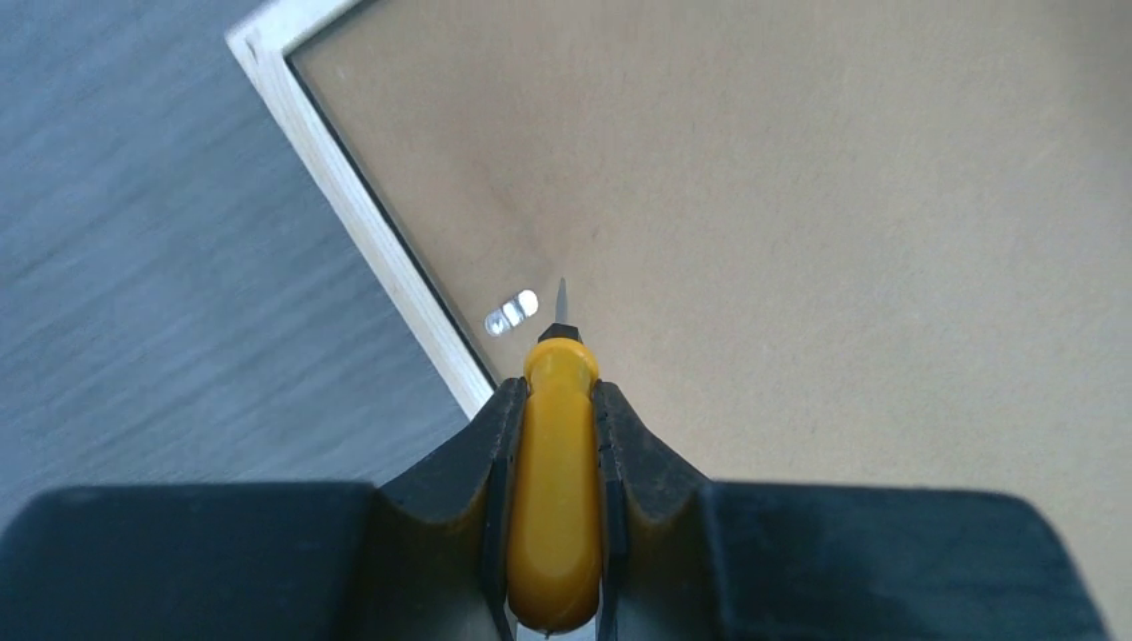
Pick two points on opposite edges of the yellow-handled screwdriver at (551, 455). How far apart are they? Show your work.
Real size ≈ 1.3 cm
Endpoints: (518, 455), (596, 455)
Apparent size = 596 - 518 = 78 px
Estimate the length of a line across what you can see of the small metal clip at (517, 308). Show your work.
Real size ≈ 2.4 cm
Endpoints: (486, 331), (535, 296)
Apparent size = √((535 - 486)² + (331 - 296)²) = 60 px
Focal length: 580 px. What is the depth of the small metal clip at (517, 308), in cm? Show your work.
Depth = focal length × real size / apparent size = 580 × 2.4 / 60 = 23.2 cm
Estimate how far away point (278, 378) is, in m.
0.246
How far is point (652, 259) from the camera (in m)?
0.218
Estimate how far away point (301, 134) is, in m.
0.206
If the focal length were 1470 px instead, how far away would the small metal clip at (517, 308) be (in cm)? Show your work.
Depth = focal length × real size / apparent size = 1470 × 2.4 / 60 = 58.8 cm
